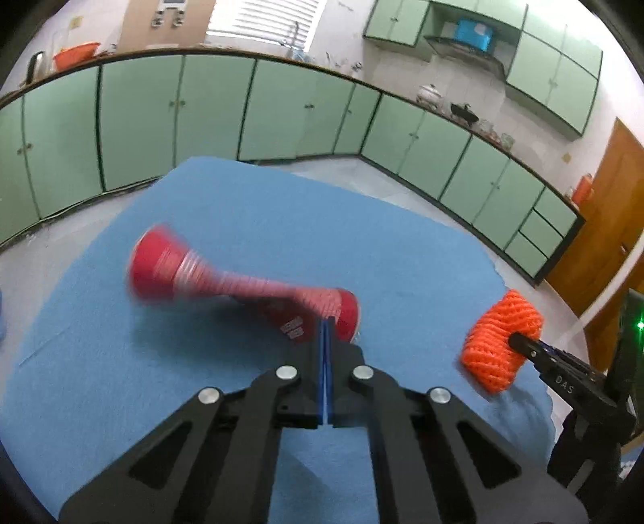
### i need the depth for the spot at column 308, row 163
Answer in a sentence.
The spot at column 308, row 163 appears at a camera distance of 1.860 m.

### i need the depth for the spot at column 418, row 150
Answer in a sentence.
The spot at column 418, row 150 appears at a camera distance of 1.912 m.

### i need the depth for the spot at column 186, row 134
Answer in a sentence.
The spot at column 186, row 134 appears at a camera distance of 1.056 m.

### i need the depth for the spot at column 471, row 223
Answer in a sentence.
The spot at column 471, row 223 appears at a camera distance of 1.825 m.

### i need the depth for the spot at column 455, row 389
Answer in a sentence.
The spot at column 455, row 389 appears at a camera distance of 0.180 m.

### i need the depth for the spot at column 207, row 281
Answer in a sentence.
The spot at column 207, row 281 appears at a camera distance of 0.130 m.

